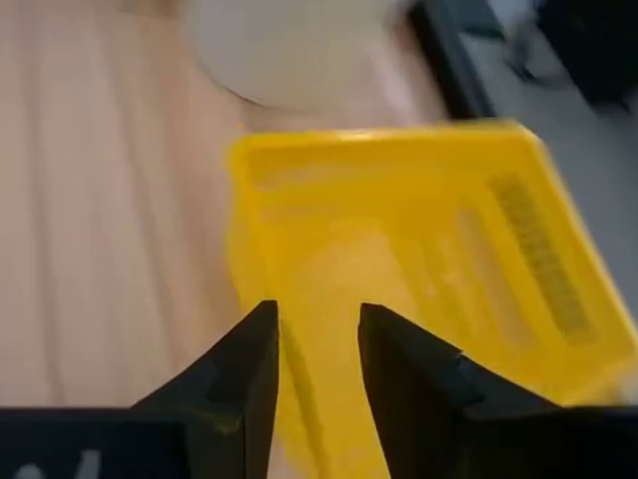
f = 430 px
The depth at the yellow basket at (x=419, y=266) is 224 mm.
The vector from pixel (x=350, y=57) to the yellow basket at (x=419, y=266) has a length of 108 mm.
Along the camera's viewing axis, pixel (x=383, y=403) is 89 mm out.
Pixel (x=350, y=57) sits 212 mm from the camera.
Between pixel (x=81, y=245) and pixel (x=505, y=346), the one more in the foreground is pixel (x=81, y=245).
